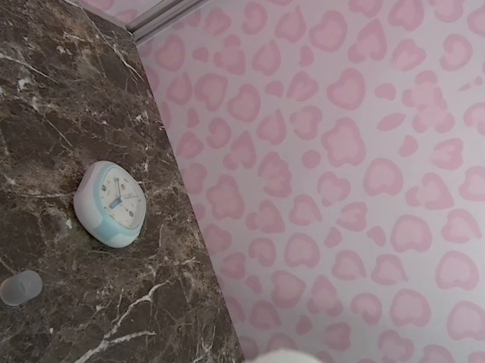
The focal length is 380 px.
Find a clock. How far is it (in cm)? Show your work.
Location: (107, 202)
Edges: (78, 188), (143, 220)
Apparent size = √((143 - 78)² + (220 - 188)²) = 72 px
Real size ≈ 9.0 cm
Distance = focal length × real size / apparent size = 380 × 9.0 / 72 = 47.5 cm
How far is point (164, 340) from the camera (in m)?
0.54
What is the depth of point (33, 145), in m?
0.45
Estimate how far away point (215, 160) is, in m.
0.80
